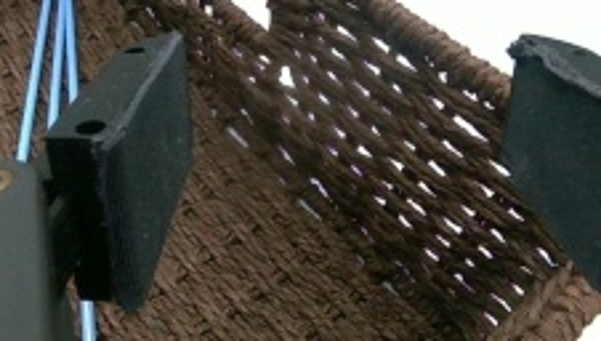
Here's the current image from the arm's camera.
As seen in the photo, which lies farther from the camera: point (381, 134) or point (575, 35)? Reply in plain English. -> It would be point (575, 35).
Verify: point (309, 169) has smaller depth from the camera than point (349, 35). -> No
Estimate the extra distance from the camera to point (256, 150) compared with point (546, 161). Reply in plain English. -> It's 0.176 meters deeper.
